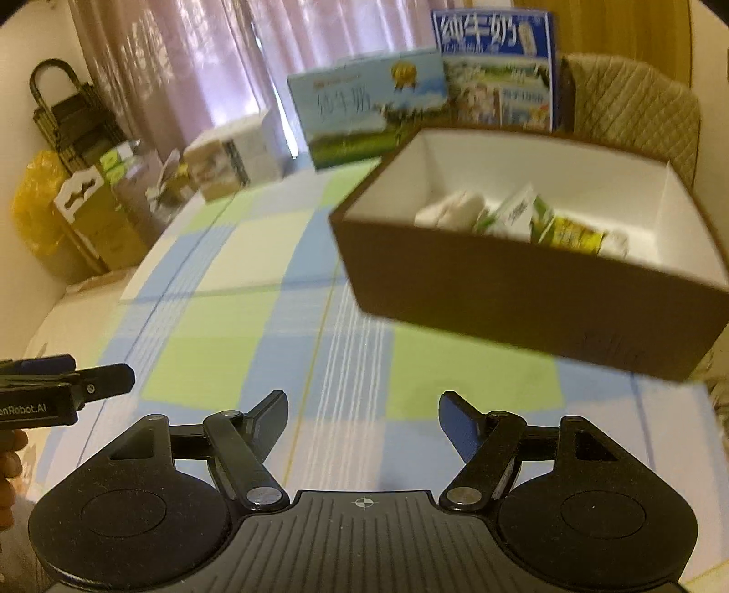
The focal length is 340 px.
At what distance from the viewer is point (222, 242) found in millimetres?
530

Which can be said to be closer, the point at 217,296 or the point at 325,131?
the point at 217,296

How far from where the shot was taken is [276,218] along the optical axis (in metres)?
0.538

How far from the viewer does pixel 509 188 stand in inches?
16.22

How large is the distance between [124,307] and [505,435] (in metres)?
0.607

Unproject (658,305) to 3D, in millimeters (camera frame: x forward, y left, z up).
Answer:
(175, -207, 8)

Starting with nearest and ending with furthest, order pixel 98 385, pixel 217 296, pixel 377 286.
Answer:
pixel 98 385 → pixel 377 286 → pixel 217 296

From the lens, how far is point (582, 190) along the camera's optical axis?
35.6 cm

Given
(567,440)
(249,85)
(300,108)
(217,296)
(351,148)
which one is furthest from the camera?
(249,85)

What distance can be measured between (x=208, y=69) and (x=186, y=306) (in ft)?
4.826

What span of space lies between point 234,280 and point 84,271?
138.7 cm

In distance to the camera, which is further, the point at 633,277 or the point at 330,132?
the point at 330,132

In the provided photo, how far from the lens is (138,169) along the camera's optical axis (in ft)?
3.498

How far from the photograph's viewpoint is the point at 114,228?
1.032m

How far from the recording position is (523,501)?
52 millimetres

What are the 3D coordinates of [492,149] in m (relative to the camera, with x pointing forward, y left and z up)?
(0.381, -0.165, 0.215)

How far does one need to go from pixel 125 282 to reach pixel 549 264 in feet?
4.610

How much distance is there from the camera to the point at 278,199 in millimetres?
587

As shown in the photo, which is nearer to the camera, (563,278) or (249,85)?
(563,278)

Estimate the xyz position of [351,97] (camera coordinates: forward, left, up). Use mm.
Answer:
(516, 22, 386)

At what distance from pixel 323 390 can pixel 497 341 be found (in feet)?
0.537

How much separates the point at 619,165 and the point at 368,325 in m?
0.368

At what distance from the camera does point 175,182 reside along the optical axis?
1.052 m
